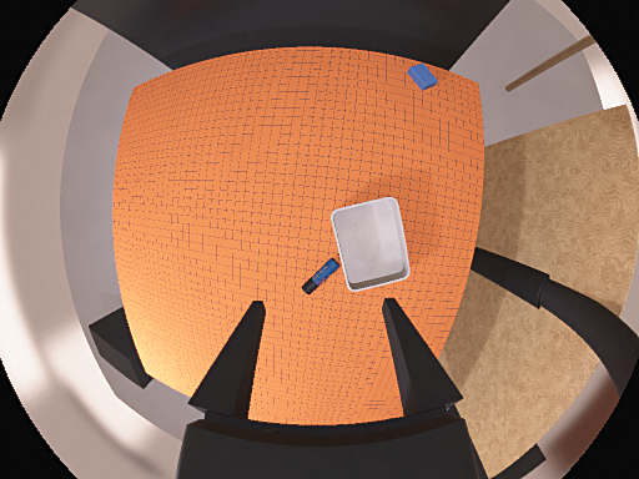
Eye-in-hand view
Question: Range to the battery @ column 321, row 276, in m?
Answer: 0.301 meters.

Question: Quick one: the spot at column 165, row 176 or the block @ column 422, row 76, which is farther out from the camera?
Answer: The spot at column 165, row 176.

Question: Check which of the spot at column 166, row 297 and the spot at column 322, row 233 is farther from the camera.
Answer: The spot at column 166, row 297.

